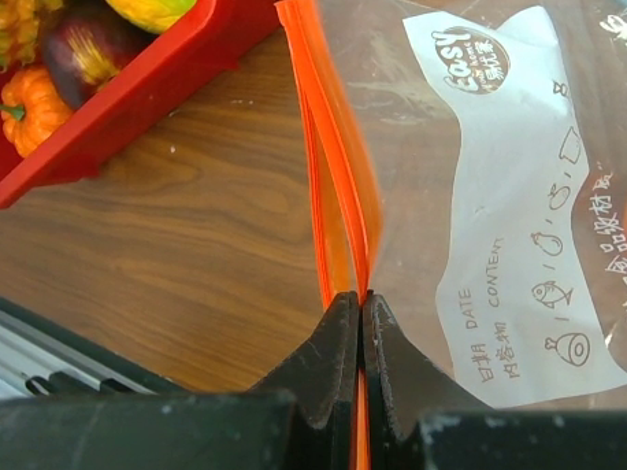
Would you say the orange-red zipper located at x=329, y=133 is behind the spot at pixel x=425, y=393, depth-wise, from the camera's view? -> yes
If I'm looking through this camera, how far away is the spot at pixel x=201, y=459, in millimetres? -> 32 millimetres
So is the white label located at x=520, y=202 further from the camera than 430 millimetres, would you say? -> no
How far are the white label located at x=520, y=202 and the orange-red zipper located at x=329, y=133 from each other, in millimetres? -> 145 millimetres
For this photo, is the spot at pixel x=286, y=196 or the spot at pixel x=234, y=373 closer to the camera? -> the spot at pixel x=286, y=196
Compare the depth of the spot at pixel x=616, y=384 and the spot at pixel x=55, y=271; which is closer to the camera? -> the spot at pixel x=616, y=384
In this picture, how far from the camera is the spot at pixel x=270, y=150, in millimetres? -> 365 millimetres
